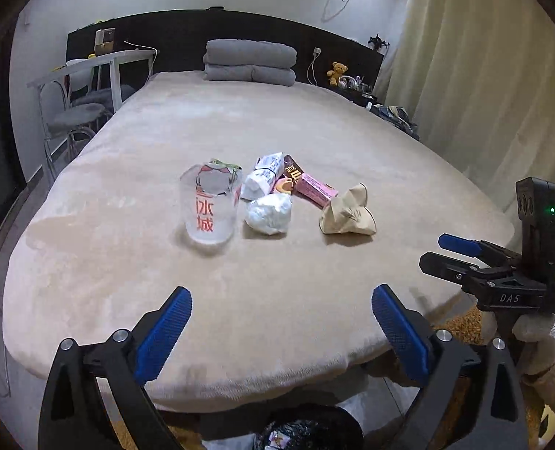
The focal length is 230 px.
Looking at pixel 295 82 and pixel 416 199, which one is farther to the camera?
pixel 295 82

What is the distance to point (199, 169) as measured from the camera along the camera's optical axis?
24.6 centimetres

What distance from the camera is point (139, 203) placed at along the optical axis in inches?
10.64

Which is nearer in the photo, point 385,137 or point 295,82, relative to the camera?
point 385,137

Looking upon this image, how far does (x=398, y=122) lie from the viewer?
57.46 inches

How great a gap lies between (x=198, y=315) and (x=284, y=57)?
160.3cm

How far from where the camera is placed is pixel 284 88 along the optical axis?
122.6 centimetres

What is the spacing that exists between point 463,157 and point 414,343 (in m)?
1.591

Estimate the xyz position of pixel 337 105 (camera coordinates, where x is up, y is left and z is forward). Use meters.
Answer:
(0.694, -0.339, 1.142)

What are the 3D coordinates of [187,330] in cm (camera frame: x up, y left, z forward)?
(-9.3, 8.1, 17.5)

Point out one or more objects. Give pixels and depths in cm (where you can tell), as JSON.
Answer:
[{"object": "clear plastic cup", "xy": [210, 206]}, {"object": "crumpled white tissue", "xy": [268, 214], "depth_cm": 25.6}, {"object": "beige bed", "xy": [319, 136], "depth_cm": 58.2}, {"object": "crushed tan paper cup", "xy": [348, 213], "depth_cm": 28.3}, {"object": "pink box", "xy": [316, 190], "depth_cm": 34.3}]

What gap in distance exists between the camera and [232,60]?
3.806 ft

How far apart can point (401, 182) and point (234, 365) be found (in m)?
0.529

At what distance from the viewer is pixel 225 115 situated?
589 mm

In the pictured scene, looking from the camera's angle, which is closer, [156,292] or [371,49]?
[156,292]

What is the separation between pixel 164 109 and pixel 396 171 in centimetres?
72.1

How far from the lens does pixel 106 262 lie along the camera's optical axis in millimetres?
192

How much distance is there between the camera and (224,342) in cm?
17.8
